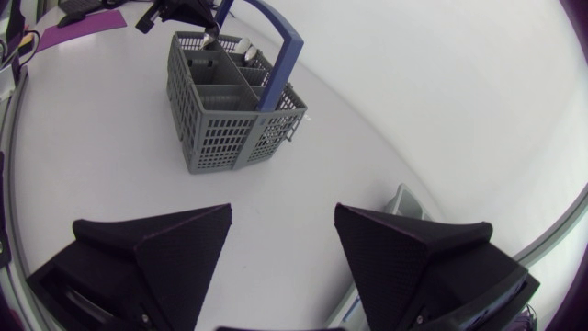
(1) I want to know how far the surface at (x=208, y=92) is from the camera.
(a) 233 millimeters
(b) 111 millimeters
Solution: a
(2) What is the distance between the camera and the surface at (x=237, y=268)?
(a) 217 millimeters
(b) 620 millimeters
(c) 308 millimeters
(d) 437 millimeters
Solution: a
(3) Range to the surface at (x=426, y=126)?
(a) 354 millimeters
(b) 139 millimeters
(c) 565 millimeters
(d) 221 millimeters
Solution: c
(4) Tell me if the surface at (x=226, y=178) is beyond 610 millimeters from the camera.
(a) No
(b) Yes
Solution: a
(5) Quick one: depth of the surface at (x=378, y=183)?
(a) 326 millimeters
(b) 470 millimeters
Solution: b
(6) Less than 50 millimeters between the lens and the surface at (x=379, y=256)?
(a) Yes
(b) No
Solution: b
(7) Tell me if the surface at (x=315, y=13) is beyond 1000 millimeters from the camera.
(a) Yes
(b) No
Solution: b
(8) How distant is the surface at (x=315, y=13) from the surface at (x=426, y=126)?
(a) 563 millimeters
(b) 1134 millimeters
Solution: a
